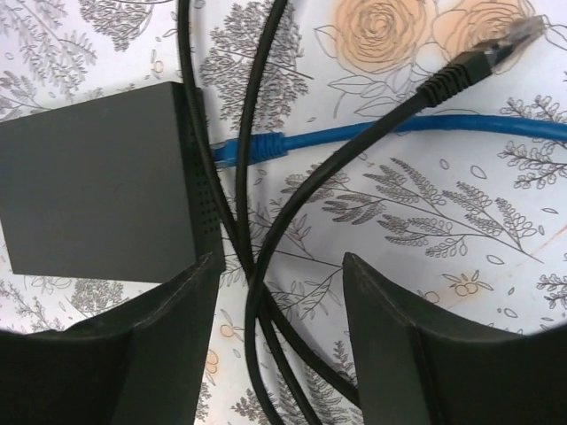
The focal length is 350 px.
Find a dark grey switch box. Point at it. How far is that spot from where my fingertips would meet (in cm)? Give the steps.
Where the fingertips would meet: at (280, 261), depth ≈ 14.9 cm
Dark grey switch box: at (104, 195), depth ≈ 18.7 cm
Forward = object depth − fingertip depth = 18.7 − 14.9 = 3.8 cm
Right of the fingertips ≈ -9.5 cm
Down from the fingertips ≈ -3.1 cm
Straight-line distance = √(forward² + right² + down²) = √(3.8² + (-9.5)² + (-3.1)²) = 10.7 cm
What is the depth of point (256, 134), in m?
0.174
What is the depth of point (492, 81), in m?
0.132
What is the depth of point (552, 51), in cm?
12.3
